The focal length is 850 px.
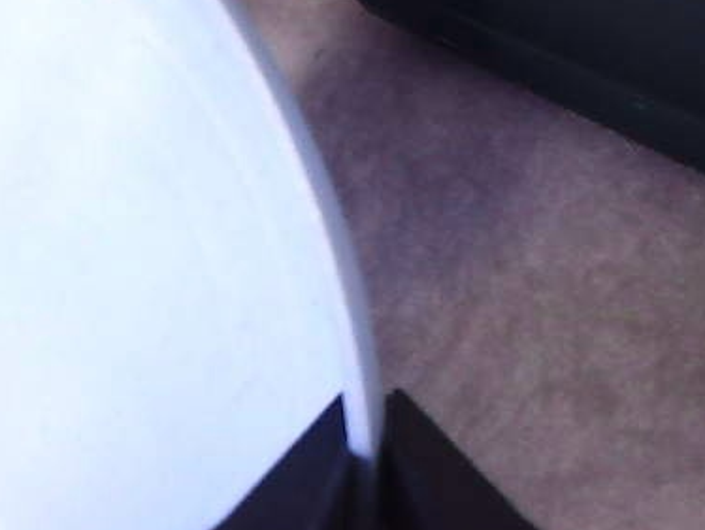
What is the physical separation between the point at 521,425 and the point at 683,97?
0.356 feet

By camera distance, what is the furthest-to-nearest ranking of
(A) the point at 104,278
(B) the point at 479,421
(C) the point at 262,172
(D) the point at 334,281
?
(B) the point at 479,421 → (A) the point at 104,278 → (C) the point at 262,172 → (D) the point at 334,281

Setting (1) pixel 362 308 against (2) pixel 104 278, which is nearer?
(1) pixel 362 308

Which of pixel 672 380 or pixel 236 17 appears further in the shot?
pixel 672 380

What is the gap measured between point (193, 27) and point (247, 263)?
0.121 feet

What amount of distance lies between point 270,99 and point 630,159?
183 mm

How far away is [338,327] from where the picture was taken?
0.097 meters

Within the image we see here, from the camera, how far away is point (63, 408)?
0.569 feet

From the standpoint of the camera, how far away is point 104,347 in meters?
0.162

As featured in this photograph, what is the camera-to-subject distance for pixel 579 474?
246mm

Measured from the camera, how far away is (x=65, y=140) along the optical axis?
6.05 inches

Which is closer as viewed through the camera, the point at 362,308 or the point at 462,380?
the point at 362,308

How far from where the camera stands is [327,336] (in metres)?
0.125

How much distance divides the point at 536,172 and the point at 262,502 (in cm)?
19.7

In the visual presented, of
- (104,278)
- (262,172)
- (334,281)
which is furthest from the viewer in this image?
(104,278)

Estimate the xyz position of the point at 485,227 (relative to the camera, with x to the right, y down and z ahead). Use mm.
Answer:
(43, -12, 270)

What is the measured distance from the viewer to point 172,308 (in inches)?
5.82

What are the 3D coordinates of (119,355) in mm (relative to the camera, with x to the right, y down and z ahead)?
(-43, 17, 160)

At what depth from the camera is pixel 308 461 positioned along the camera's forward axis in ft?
0.323

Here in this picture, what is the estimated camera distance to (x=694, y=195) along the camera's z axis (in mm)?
245

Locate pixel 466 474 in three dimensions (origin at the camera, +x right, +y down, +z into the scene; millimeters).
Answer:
(12, 23, 94)

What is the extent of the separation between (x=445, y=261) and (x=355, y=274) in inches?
7.01

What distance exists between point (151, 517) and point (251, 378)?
4.2 centimetres
